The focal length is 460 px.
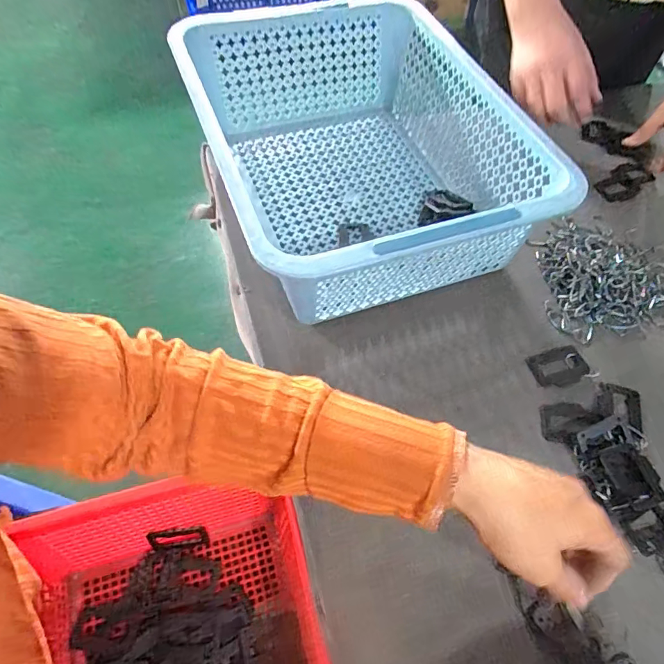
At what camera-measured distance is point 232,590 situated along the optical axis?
426 millimetres

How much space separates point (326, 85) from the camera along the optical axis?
651mm

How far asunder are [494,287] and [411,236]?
0.566 ft

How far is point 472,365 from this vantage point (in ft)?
1.41

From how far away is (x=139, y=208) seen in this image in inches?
58.12

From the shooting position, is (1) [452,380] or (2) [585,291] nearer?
(1) [452,380]

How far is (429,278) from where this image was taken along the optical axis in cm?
45.1

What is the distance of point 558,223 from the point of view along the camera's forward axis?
0.55m

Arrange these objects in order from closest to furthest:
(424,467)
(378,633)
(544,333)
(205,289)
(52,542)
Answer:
(424,467) → (378,633) → (52,542) → (544,333) → (205,289)

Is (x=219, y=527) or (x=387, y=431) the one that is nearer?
(x=387, y=431)

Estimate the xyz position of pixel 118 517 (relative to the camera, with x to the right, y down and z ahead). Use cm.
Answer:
(-17.4, 15.3, 38.7)

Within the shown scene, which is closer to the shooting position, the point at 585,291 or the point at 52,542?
the point at 52,542

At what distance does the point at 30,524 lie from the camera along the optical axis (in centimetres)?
36.2

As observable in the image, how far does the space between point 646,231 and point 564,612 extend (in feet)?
1.50

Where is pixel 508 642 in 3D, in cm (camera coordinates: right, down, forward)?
(12.3, 21.6, 30.0)

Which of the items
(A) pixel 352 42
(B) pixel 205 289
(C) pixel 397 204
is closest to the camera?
(C) pixel 397 204

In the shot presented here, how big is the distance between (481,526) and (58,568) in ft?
1.23

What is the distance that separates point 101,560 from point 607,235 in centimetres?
63.5

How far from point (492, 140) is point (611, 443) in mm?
328

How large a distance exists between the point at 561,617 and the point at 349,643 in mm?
150

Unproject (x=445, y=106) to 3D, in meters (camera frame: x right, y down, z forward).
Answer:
(0.139, -0.269, 0.567)

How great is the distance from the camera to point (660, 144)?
23.91 inches

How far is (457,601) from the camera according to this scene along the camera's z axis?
317 mm
